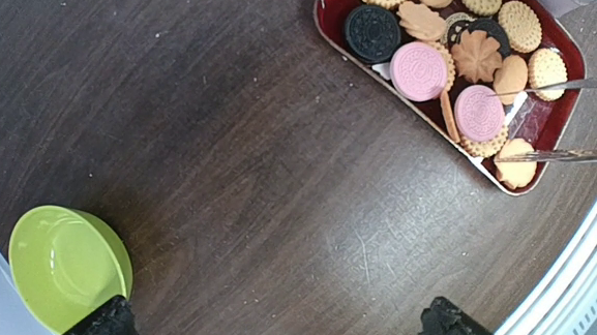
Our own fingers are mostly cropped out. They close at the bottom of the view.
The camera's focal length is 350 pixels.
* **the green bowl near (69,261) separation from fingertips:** 9.7 inches.
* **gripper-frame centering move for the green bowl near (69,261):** Left by 7.1 inches, down by 4.4 inches.
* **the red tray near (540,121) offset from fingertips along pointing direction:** 7.0 inches.
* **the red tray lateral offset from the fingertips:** Right by 9.4 inches.
